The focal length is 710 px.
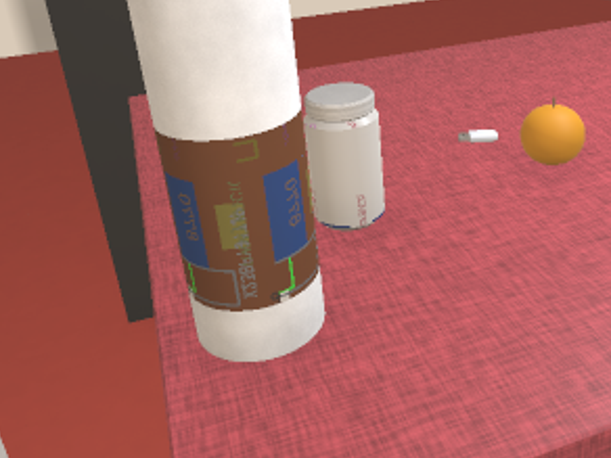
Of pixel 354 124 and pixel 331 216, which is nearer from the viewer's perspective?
pixel 354 124

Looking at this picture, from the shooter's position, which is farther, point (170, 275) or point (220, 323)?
point (170, 275)

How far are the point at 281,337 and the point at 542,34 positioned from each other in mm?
809

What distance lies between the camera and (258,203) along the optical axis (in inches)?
16.61

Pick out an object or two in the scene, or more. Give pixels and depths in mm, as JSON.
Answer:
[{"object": "bottle", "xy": [227, 109], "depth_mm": 391}, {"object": "jar", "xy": [344, 155], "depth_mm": 565}]

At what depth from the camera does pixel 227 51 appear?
37.6 cm

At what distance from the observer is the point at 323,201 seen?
595 mm

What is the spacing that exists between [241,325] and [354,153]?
0.18 metres

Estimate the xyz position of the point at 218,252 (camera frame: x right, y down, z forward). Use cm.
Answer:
(-5.1, 1.3, 43.7)

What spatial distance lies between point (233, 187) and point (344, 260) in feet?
0.58

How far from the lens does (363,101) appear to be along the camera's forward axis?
0.55 m

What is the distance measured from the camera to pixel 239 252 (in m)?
0.43

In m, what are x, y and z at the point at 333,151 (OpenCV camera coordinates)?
(0.022, -0.062, 0.565)

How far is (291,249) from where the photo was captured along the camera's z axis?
448 mm

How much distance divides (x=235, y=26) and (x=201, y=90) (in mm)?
40

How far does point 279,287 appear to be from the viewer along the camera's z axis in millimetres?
453

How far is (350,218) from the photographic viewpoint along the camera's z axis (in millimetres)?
593
